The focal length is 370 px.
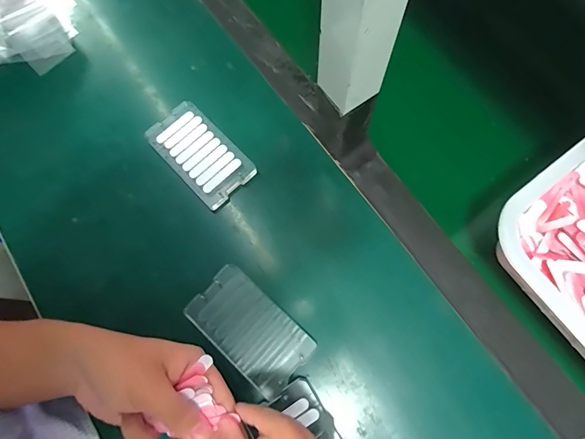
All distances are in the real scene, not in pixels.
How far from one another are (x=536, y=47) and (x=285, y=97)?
491 mm

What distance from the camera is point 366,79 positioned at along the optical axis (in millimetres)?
295

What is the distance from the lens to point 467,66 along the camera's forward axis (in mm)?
665

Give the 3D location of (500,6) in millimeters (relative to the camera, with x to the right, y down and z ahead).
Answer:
(341, -350, 603)

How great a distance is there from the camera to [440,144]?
0.736 m

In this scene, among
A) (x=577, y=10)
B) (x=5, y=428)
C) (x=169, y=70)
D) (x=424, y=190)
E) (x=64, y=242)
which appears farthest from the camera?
(x=424, y=190)

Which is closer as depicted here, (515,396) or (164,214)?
(515,396)

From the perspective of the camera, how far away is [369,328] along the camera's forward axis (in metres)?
0.368

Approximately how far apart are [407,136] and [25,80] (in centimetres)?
62.5

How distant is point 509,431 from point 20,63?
0.683 meters

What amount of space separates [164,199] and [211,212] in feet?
0.181

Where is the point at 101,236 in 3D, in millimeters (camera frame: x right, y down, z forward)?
(-207, 18, 401)

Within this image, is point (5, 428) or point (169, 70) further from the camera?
point (169, 70)

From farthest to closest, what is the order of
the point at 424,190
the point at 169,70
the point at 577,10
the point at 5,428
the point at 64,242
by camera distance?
1. the point at 424,190
2. the point at 577,10
3. the point at 169,70
4. the point at 64,242
5. the point at 5,428

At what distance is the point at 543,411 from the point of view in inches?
13.30

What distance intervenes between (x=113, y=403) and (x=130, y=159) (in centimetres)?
25.5

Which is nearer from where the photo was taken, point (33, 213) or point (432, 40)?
point (33, 213)

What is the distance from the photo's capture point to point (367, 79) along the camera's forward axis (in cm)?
29.6

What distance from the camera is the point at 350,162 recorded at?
0.407m

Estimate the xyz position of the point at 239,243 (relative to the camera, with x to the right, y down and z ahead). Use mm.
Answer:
(-56, 26, 390)

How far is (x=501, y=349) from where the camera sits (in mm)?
351

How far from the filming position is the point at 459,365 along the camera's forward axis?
0.344 meters

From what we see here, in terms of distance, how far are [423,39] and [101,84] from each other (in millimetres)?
517
